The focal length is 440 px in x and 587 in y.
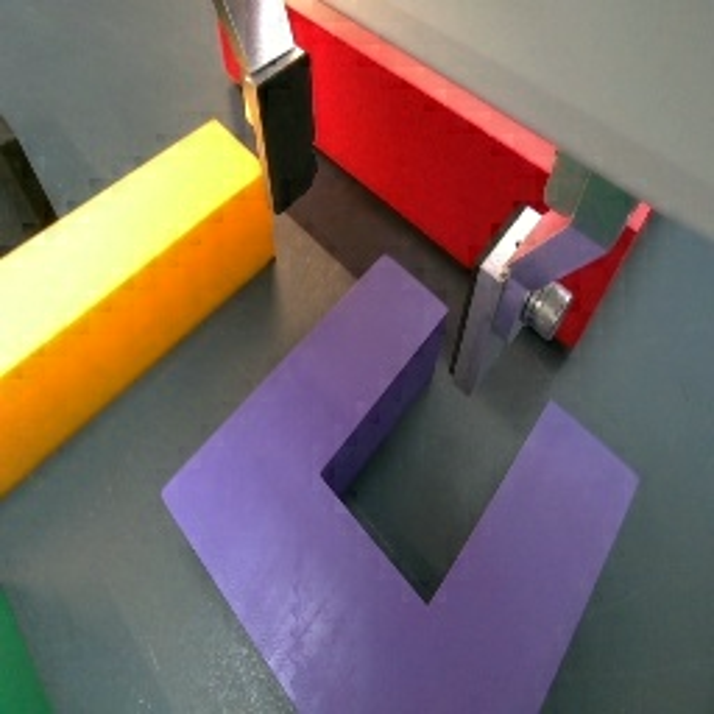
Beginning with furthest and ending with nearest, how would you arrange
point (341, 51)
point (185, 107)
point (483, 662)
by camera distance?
point (185, 107)
point (341, 51)
point (483, 662)

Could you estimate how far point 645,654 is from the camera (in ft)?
0.438

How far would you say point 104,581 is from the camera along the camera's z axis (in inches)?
5.53

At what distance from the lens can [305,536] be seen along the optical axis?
0.118 meters

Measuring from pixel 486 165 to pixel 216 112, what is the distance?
0.550 ft

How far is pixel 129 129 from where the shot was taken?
248 mm

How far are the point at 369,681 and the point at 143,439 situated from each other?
0.107m

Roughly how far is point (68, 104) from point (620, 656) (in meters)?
0.335

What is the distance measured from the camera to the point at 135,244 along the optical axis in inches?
6.13

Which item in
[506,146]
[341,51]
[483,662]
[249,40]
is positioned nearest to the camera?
[483,662]

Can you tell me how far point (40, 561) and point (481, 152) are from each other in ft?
0.620

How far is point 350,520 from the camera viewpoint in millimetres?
120

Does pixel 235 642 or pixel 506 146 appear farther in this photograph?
pixel 506 146

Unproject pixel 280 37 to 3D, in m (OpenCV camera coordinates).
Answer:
(-0.021, -0.074, 0.133)

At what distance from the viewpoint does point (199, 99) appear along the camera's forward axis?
0.261 meters

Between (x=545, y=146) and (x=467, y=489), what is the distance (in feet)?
0.320

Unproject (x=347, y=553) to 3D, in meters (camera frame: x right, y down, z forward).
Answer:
(-0.001, 0.040, 0.116)

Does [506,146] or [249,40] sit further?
[506,146]

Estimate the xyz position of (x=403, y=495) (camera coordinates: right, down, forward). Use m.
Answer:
(0.019, 0.037, 0.155)

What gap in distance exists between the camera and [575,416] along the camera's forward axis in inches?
6.68

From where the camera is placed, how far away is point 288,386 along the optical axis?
0.139 meters

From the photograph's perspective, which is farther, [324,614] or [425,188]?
[425,188]

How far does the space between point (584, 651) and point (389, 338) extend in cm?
9.5
